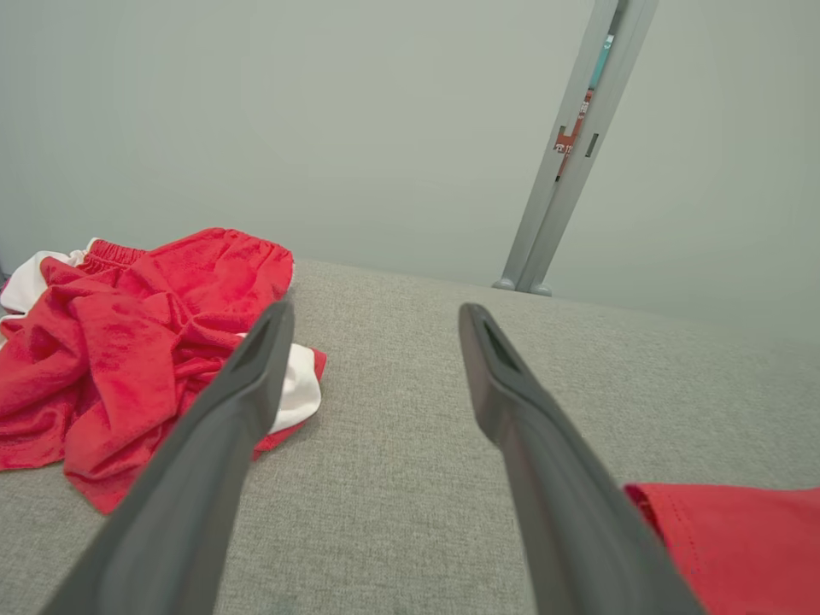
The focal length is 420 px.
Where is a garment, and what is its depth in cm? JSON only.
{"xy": [121, 342], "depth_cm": 21.6}
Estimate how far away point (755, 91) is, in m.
0.56
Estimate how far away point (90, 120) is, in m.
0.66
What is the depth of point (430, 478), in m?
0.22
